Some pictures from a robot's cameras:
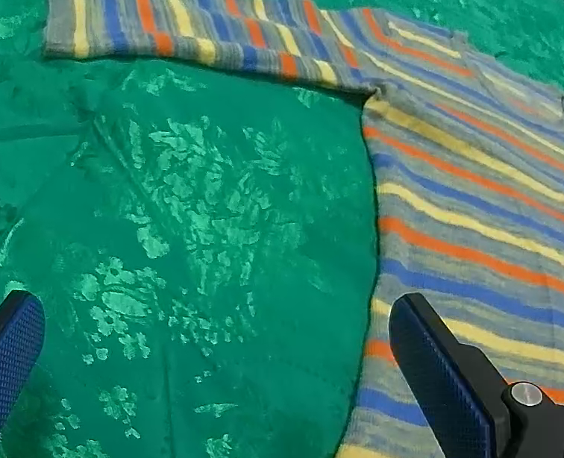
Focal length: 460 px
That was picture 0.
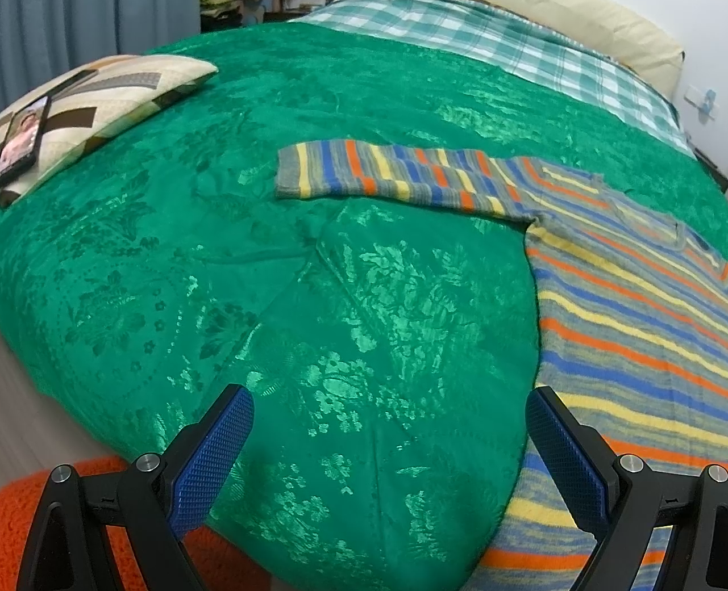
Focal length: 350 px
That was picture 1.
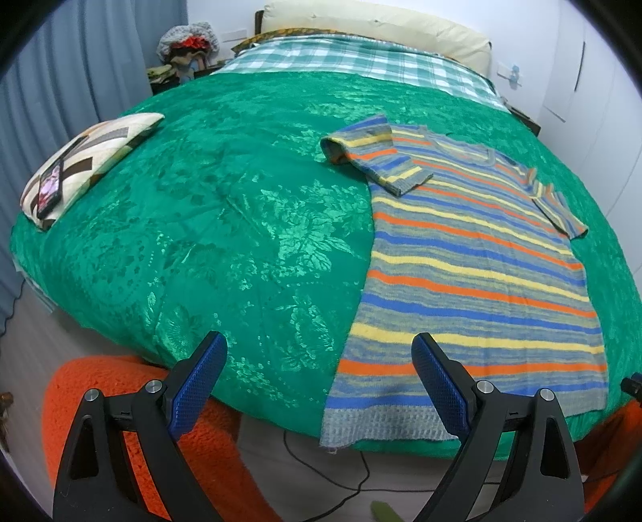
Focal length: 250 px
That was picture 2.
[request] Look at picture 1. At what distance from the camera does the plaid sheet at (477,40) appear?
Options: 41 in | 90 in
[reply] 41 in
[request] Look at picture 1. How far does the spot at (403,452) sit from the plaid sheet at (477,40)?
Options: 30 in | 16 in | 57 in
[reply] 57 in
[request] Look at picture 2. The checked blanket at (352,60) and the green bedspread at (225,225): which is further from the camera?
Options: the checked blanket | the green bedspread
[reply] the checked blanket
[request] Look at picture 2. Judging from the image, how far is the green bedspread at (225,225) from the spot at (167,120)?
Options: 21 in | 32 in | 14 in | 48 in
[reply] 21 in
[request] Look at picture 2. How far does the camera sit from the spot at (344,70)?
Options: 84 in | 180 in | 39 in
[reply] 39 in
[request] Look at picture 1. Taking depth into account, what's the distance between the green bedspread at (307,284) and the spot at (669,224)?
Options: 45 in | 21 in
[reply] 21 in
